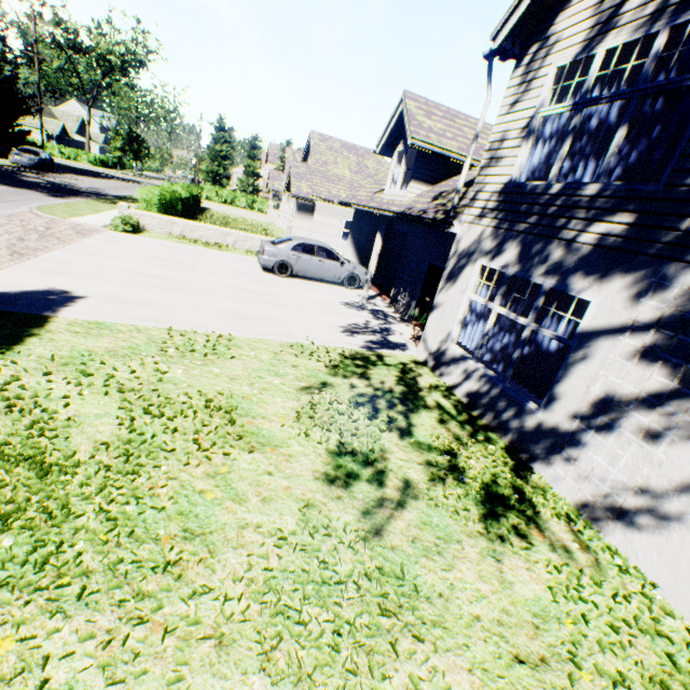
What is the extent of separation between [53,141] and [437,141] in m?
76.0

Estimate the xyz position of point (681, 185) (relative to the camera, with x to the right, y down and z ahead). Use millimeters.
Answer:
(4074, -1923, 4172)

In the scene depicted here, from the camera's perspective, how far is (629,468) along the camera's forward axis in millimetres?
4379

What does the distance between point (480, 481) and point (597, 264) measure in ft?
11.8

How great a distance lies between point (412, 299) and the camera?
40.7ft

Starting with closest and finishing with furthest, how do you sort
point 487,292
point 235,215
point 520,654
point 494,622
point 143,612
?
point 143,612 < point 520,654 < point 494,622 < point 487,292 < point 235,215

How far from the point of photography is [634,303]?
452cm

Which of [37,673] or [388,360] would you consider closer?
[37,673]

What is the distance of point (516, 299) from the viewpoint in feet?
22.1

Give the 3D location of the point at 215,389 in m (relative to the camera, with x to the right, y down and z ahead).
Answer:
(-2.13, 0.73, 5.64)

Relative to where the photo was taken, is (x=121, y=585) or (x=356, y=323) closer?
(x=121, y=585)

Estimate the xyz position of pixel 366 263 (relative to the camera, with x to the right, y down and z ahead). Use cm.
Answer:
(111, -431, 1827)

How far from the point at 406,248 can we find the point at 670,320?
9777mm

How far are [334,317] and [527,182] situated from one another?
6119mm

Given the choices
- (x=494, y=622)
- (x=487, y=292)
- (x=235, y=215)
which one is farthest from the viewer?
(x=235, y=215)

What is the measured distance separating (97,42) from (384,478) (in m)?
73.5

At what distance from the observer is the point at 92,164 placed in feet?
174

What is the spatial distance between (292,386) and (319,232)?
63.9ft

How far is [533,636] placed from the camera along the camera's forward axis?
318 centimetres

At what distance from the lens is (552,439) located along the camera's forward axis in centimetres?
540

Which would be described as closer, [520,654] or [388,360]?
[520,654]

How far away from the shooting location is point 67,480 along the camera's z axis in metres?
3.50

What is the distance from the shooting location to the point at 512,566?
12.6ft
